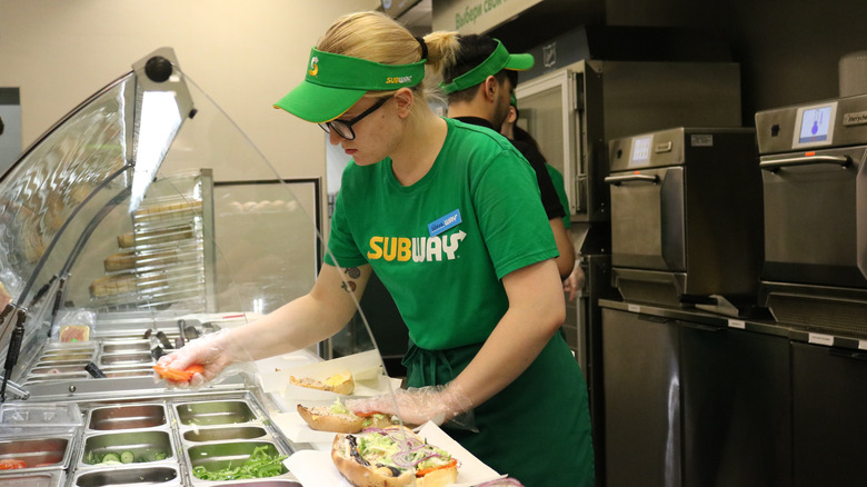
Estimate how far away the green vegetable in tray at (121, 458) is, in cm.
166.1
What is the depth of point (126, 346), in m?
3.090
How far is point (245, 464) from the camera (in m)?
1.608
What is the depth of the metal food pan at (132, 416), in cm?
200.0
